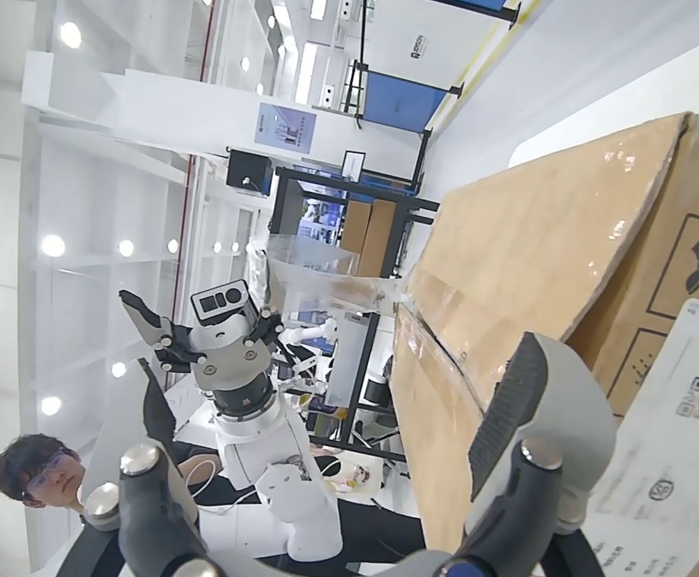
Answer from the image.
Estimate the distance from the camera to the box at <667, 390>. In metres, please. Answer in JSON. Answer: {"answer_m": 0.127}
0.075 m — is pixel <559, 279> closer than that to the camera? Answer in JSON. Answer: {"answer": false}
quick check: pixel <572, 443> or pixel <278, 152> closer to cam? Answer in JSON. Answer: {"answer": "pixel <572, 443>"}
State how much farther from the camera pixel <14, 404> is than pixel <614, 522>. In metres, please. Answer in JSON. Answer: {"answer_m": 3.285}
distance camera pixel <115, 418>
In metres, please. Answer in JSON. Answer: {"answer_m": 0.089}
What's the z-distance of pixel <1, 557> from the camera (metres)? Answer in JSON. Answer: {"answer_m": 3.172}
